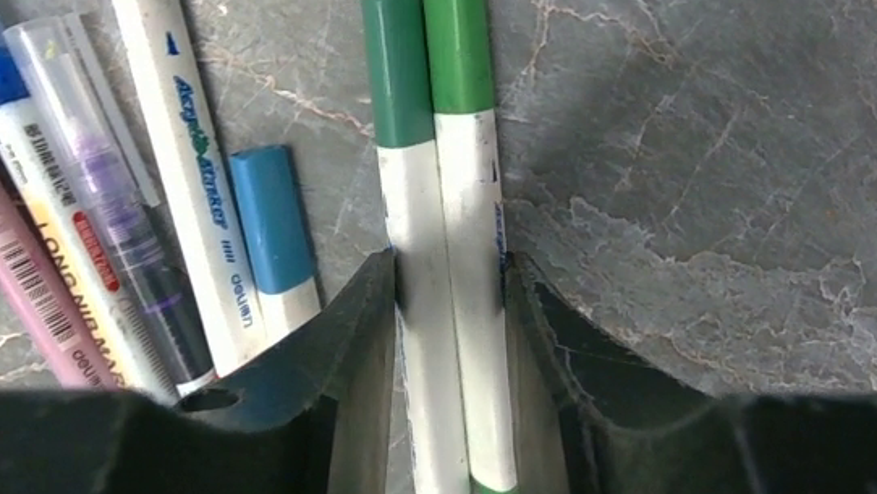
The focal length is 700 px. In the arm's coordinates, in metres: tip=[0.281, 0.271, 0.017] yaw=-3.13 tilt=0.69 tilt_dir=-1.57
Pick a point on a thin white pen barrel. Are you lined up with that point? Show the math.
Thin white pen barrel: at (408, 167)
Spot straight below the gripper: (451, 265)
Gap right in the picture ≈ -0.009 m
Gap up in the picture ≈ 0.022 m
Picture right, in the arm's axes = (cos(yaw), sin(yaw)) = (cos(-3.13), sin(-3.13)) = (-1.000, -0.012)
Picture up, in the arm's axes = (-sin(yaw), cos(yaw)) = (0.012, -1.000)
Move = gap right × picture right + gap up × picture up = -0.009 × (-1.000, -0.012) + 0.022 × (0.012, -1.000) = (0.009, -0.022) m
Target = tip + move = (0.281, 0.271) + (0.009, -0.022) = (0.290, 0.249) m
Distance to move = √(0.009² + (-0.022)²) = 0.024 m
Lined up (within 0.02 m)? 0.024 ≥ 0.02, so no
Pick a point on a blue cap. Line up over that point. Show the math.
Blue cap: at (259, 167)
Spot straight below the gripper: (451, 265)
Gap right in the picture ≈ -0.040 m
Gap up in the picture ≈ 0.021 m
Picture right, in the arm's axes = (cos(yaw), sin(yaw)) = (cos(-3.13), sin(-3.13)) = (-1.000, -0.012)
Picture up, in the arm's axes = (-sin(yaw), cos(yaw)) = (0.012, -1.000)
Move = gap right × picture right + gap up × picture up = -0.040 × (-1.000, -0.012) + 0.021 × (0.012, -1.000) = (0.040, -0.021) m
Target = tip + move = (0.281, 0.271) + (0.040, -0.021) = (0.321, 0.250) m
Distance to move = √(0.040² + (-0.021)²) = 0.045 m
Lined up already (within 0.02 m)? 0.045 ≥ 0.02, so no
